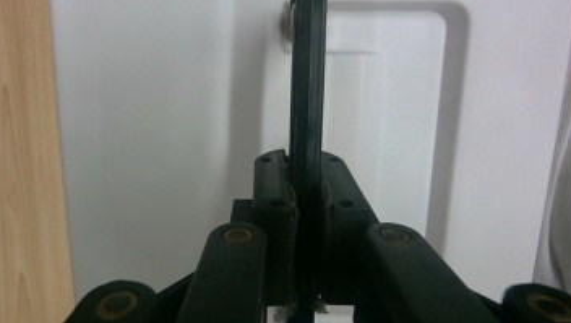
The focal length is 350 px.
### Please identify which of the spot at pixel (553,318) and the spot at pixel (23,180) is nearest the camera.
The spot at pixel (553,318)

### Please identify which of the spot at pixel (553,265) and the spot at pixel (380,249) is nearest the camera.
The spot at pixel (380,249)

### Please identify which of the spot at pixel (284,255) and the spot at pixel (4,138) is nearest the camera.
The spot at pixel (284,255)

### What distance separates the spot at pixel (365,218) from the camera? No need to be exact.
80 millimeters

